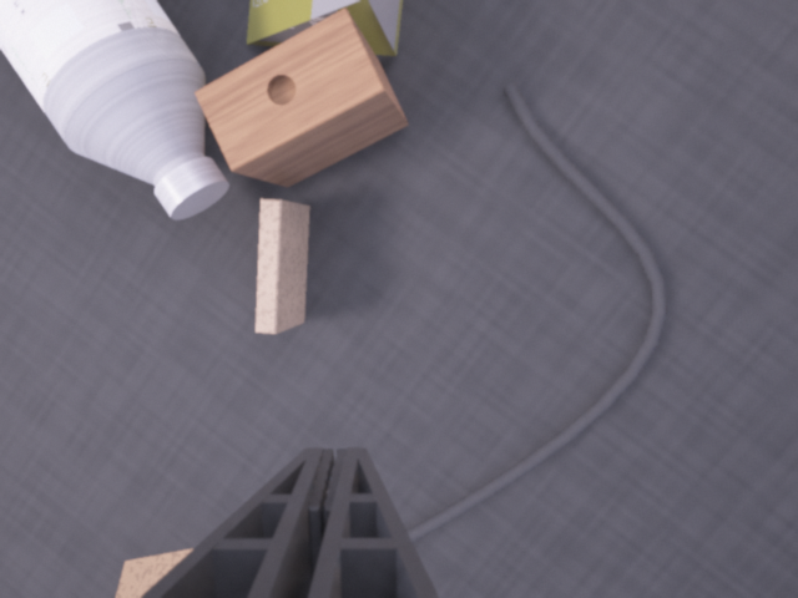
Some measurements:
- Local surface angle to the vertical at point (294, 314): 0 deg
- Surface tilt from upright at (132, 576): 40 deg
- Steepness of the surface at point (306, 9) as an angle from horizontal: 44 deg
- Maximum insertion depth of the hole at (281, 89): 0.6 centimetres
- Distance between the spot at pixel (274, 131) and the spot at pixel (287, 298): 8.0 centimetres
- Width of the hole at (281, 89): 1.1 centimetres
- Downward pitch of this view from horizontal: 80 deg
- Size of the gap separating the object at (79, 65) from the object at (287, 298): 2.1 centimetres
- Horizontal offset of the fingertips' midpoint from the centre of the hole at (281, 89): 11.7 centimetres
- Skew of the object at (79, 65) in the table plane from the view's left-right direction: 55 deg
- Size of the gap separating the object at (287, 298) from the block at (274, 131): 0.9 centimetres
